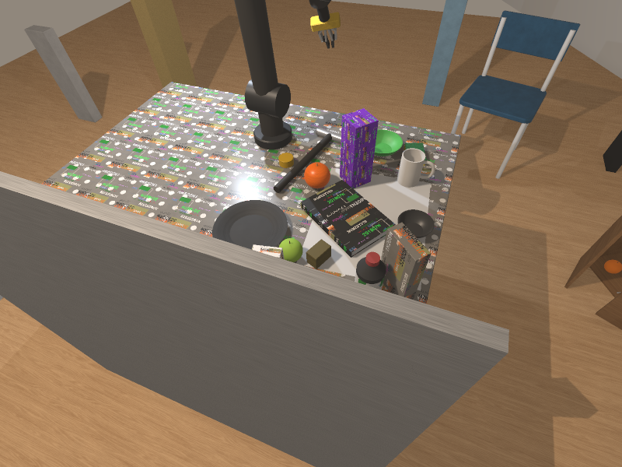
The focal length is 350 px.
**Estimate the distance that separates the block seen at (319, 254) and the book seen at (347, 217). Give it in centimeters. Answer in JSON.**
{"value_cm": 16.2}

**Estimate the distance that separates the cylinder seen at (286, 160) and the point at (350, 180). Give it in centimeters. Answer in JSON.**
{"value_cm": 22.5}

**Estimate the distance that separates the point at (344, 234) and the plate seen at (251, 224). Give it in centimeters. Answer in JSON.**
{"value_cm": 26.4}

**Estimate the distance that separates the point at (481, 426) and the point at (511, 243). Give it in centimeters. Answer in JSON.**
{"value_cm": 106.4}

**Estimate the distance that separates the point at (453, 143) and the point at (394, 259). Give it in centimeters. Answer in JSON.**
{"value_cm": 65.4}

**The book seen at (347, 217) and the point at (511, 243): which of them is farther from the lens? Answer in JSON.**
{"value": "point at (511, 243)"}

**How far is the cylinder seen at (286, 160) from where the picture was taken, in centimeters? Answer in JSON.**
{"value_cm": 112.7}

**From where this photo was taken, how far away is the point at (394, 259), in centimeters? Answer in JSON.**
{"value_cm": 75.1}

